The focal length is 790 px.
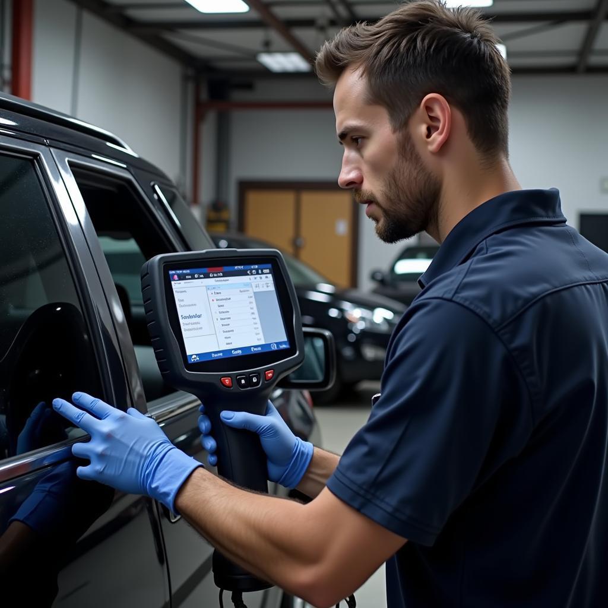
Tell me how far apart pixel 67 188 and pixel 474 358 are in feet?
2.51

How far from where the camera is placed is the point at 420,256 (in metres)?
9.40

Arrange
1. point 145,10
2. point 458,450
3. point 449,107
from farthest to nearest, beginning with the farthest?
1. point 145,10
2. point 449,107
3. point 458,450

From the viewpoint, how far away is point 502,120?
1262 millimetres

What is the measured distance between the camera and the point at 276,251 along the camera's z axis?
1512mm

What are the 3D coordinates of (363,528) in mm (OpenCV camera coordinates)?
(77, 291, 1025)

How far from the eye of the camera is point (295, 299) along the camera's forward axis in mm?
1513

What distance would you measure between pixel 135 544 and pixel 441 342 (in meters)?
0.62

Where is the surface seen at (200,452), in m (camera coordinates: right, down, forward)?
(-0.21, 0.29, 1.57)

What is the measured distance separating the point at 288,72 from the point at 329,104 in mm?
821

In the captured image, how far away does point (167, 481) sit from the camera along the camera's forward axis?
121 cm

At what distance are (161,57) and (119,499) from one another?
10817 mm

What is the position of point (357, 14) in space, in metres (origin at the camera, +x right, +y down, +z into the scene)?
(0.68, -3.72, 10.18)

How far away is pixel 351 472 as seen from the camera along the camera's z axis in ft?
3.40

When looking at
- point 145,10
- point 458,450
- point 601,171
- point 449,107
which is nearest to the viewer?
point 458,450

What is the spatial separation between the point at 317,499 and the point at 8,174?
0.71 metres

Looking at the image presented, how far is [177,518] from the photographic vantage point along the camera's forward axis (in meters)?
1.41

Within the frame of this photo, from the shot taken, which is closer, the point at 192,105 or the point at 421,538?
the point at 421,538

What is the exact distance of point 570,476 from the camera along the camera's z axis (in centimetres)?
111

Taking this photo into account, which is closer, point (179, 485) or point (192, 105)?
point (179, 485)

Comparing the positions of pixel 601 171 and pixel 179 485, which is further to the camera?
pixel 601 171

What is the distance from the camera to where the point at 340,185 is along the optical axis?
139 cm

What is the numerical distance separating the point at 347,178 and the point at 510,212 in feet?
0.94
